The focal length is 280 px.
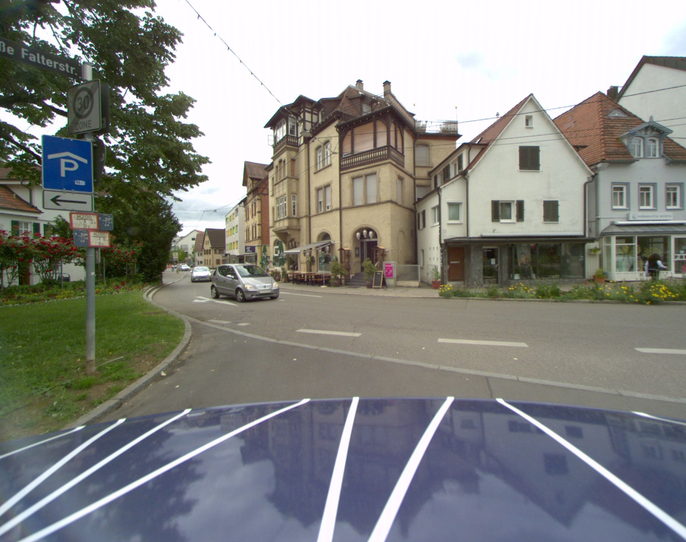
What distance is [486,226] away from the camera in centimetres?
1431

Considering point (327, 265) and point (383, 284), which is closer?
point (383, 284)

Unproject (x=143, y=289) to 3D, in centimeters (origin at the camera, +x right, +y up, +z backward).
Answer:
(-1110, -100, -1632)

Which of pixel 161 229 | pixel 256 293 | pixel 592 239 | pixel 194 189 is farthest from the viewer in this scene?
pixel 161 229

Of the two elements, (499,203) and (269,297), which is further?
(499,203)

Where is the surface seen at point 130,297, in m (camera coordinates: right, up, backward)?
(-9.16, -1.12, -12.67)

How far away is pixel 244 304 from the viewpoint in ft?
37.7

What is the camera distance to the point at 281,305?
11124 millimetres

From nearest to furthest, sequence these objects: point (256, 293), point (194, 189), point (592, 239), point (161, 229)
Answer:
point (194, 189), point (256, 293), point (592, 239), point (161, 229)

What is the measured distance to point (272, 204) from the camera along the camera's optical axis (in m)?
30.5

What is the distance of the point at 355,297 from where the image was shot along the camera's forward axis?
13.5 metres

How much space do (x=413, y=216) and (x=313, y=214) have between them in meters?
7.84

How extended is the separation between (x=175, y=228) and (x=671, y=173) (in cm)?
3023

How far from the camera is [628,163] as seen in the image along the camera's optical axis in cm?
1404

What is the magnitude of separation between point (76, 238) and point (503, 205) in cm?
2433

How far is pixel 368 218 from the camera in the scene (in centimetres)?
1778

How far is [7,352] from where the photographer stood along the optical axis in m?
4.88

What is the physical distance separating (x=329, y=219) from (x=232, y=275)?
993 cm

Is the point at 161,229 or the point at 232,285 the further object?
the point at 161,229

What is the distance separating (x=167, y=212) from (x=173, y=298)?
8435 mm

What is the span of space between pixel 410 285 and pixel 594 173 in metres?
11.5

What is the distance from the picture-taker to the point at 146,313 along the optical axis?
341 inches

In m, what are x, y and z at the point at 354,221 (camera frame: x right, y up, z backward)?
(0.82, 3.38, -18.78)
